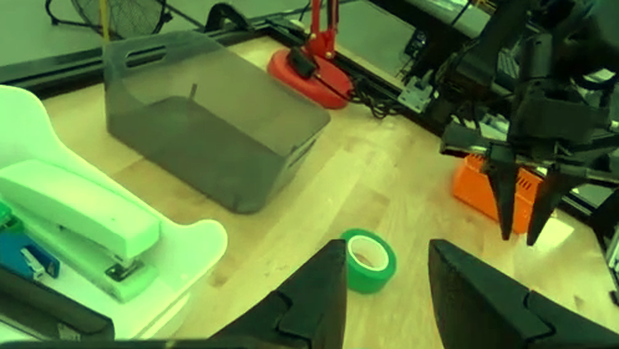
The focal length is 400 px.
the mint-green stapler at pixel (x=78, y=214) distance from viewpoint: 26.6 cm
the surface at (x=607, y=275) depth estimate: 58.1 cm
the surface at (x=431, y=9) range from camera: 95.2 cm
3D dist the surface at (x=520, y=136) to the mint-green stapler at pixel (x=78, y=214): 35.4 cm
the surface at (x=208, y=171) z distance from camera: 37.7 cm
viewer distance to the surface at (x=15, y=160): 30.3 cm
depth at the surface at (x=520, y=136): 35.4 cm
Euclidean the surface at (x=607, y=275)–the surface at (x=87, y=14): 245.0 cm
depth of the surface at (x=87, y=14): 217.2 cm
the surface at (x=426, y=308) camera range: 38.7 cm
